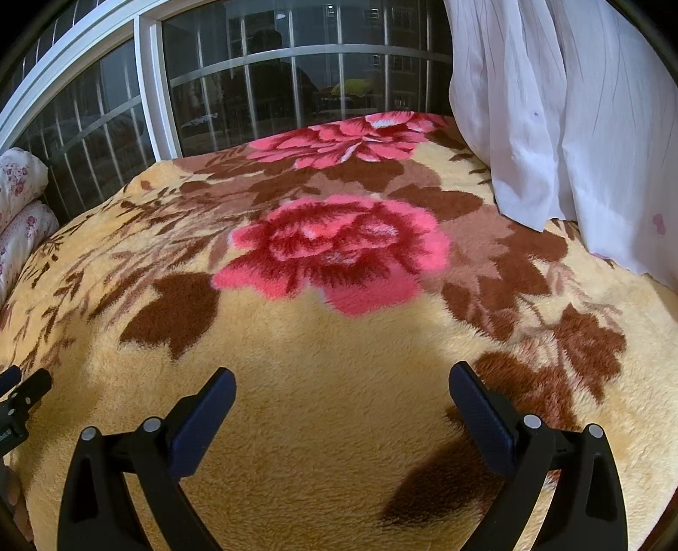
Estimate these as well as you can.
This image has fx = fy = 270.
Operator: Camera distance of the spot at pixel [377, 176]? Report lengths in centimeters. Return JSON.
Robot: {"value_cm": 33.6}
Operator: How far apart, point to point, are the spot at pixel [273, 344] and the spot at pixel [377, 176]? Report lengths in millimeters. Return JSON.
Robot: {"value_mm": 266}
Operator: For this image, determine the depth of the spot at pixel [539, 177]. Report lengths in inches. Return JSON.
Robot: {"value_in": 8.9}
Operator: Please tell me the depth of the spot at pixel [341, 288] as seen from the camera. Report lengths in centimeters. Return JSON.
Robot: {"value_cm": 19.4}
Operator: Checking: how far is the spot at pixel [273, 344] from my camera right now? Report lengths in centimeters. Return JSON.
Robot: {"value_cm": 16.1}
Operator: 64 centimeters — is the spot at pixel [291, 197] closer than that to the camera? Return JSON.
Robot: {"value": true}
